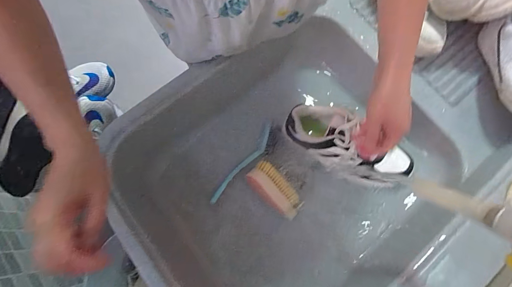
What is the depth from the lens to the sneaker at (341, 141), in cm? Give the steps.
Edges: (284, 126), (412, 159)
Physical size across the line of sight ≈ 27.3 cm
Apparent size = √((412 - 284)² + (159 - 126)²) = 132 px
Focal length ≈ 270 px
Depth = focal length · physical size / apparent size = 270 · 27.3 / 132 = 55.8 cm
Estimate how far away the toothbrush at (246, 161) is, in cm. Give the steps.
Edges: (271, 126), (212, 204)
Physical size across the line of sight ≈ 22.1 cm
Apparent size = √((271 - 212)² + (204 - 126)²) = 98 px
Depth = focal length · physical size / apparent size = 270 · 22.1 / 98 = 60.9 cm
